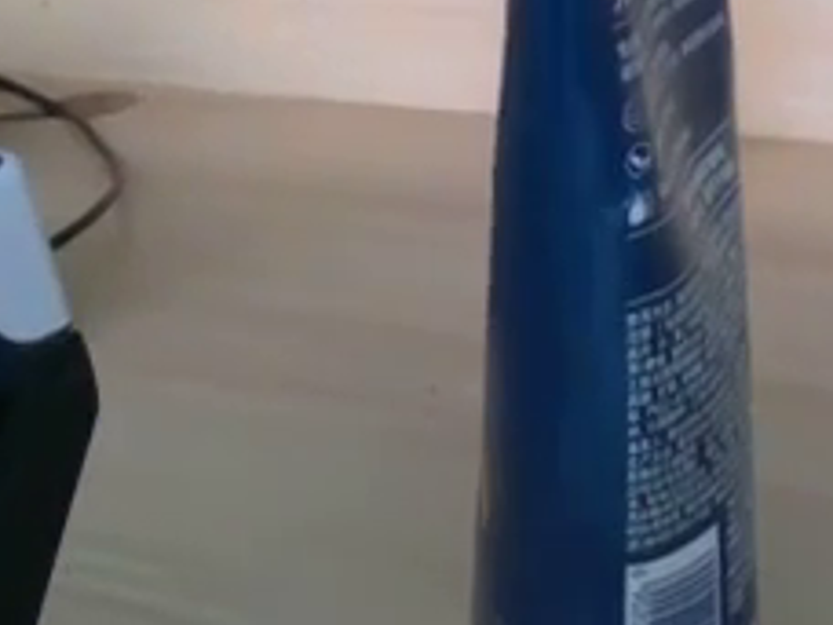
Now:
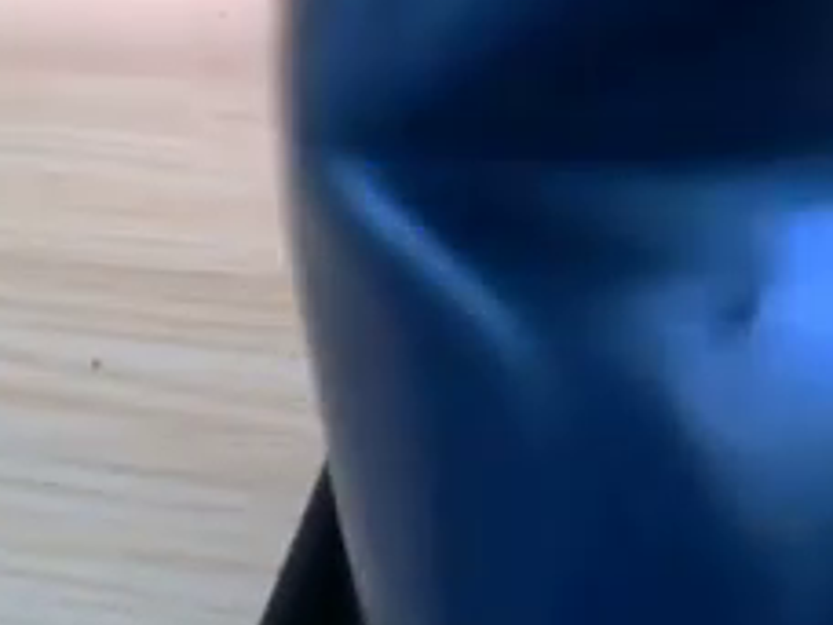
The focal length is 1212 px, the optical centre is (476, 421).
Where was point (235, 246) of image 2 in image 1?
hidden
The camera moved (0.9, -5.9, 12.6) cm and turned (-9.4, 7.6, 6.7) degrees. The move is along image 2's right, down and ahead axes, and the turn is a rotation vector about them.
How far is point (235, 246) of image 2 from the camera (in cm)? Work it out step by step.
Same point in image 1: hidden, so can't triangulate
Depth by eye: about 30.0 cm
